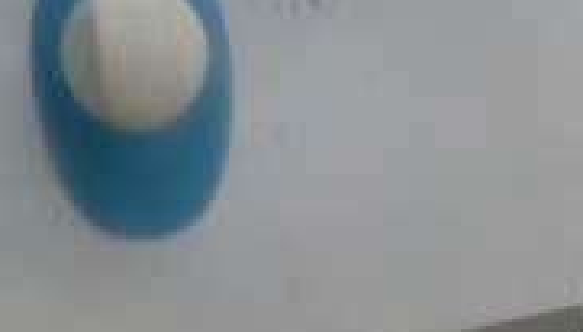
Query: How far is the upright blue white-capped plastic bottle at pixel (133, 78) away from pixel (523, 37)?
[a] 28 cm
[b] 15 cm
[c] 93 cm
[d] 51 cm
Result: a
Query: how much behind the upright blue white-capped plastic bottle at pixel (133, 78) is pixel (523, 37)
[a] 23 cm
[b] 13 cm
Result: a
Query: What's the range from the camera to pixel (458, 1)?
[a] 17 cm
[b] 8 cm
[c] 82 cm
[d] 38 cm
Result: d
Query: Give the depth of pixel (494, 291) relative to the camera.
[a] 22 cm
[b] 39 cm
[c] 69 cm
[d] 12 cm
Result: b
Query: Tell me how far into the scene pixel (330, 182) sits, measured from the camera.
[a] 66 cm
[b] 36 cm
[c] 20 cm
[d] 121 cm
Result: b
Query: In this picture, how far from the camera is pixel (343, 8)?
[a] 20 cm
[b] 36 cm
[c] 115 cm
[d] 65 cm
Result: b
Query: Tell me the distance from the camera to pixel (413, 291).
[a] 38 cm
[b] 24 cm
Result: a
